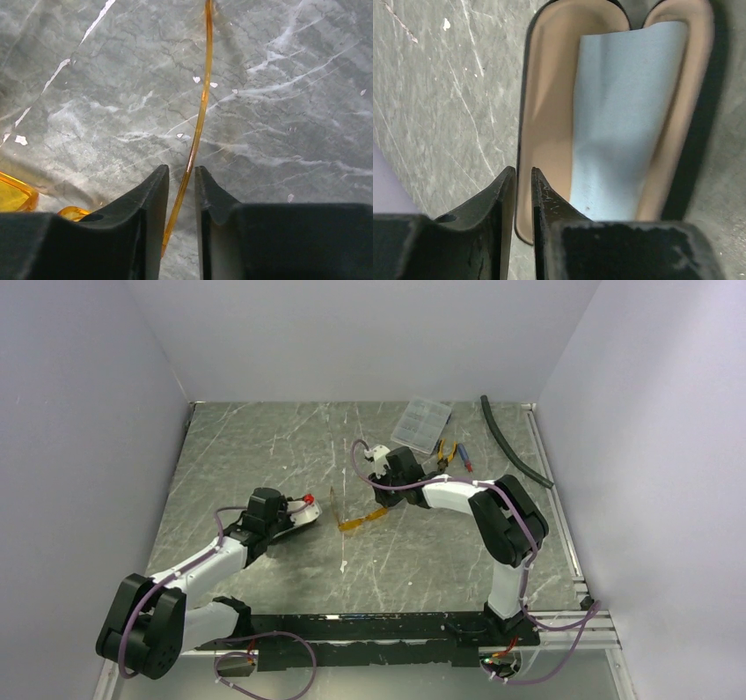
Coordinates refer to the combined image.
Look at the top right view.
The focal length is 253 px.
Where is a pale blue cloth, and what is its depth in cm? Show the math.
Pixel: (628, 117)
Endpoints: (573, 112), (663, 123)
Size in the image = √((663 - 573)² + (123 - 112)²) = 91 px
Actual size ≈ 5.0 cm
Distance from the camera = focal length · actual size / size in the image = 253 · 5.0 / 91 = 13.9 cm
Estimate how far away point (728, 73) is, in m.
0.117
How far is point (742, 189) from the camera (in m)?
0.125
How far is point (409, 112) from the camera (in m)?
0.355
